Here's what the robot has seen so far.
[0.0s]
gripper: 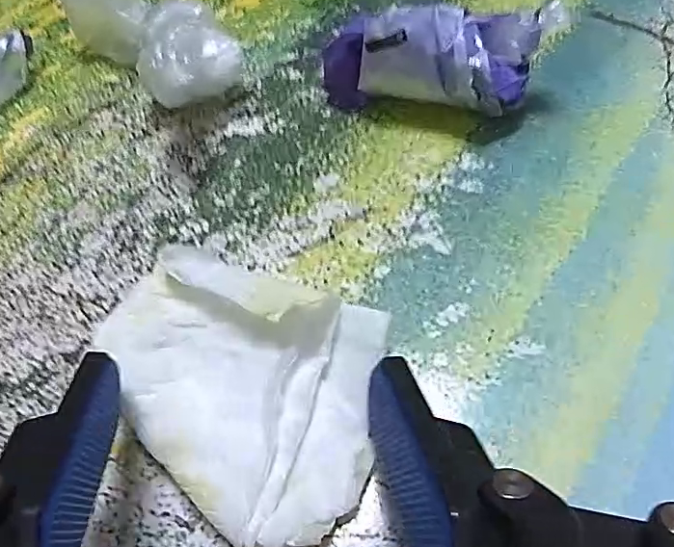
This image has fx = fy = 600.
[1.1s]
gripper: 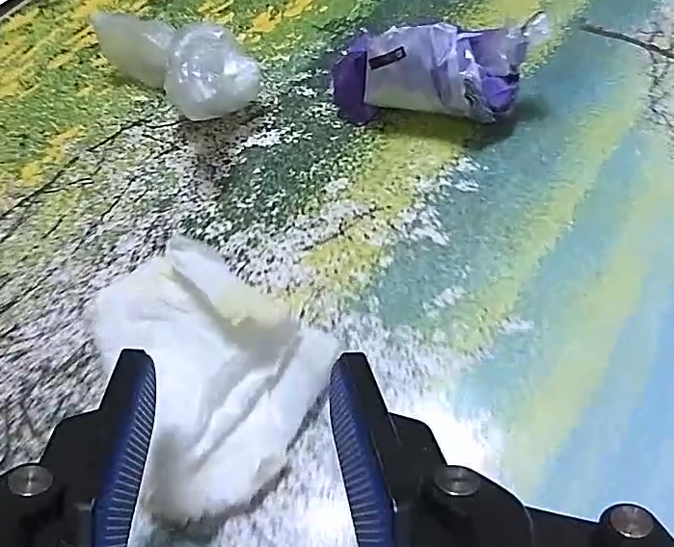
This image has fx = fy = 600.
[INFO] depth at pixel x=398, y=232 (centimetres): 18.4
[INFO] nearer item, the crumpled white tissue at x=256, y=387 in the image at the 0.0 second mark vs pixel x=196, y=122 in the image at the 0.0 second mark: crumpled white tissue at x=256, y=387 in the image at the 0.0 second mark
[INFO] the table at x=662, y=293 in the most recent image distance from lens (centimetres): 16.0
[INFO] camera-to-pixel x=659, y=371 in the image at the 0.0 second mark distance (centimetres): 13.7
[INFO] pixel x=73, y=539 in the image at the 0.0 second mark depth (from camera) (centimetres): 7.9
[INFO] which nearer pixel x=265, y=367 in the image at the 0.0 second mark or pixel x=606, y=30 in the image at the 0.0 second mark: pixel x=265, y=367 in the image at the 0.0 second mark
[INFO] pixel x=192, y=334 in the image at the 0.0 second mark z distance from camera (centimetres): 13.6
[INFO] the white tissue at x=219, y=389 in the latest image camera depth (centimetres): 14.9
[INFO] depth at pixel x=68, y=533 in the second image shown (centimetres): 7.1
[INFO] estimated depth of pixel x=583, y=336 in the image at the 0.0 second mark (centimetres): 14.4
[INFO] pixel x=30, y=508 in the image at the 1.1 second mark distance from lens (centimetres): 7.0
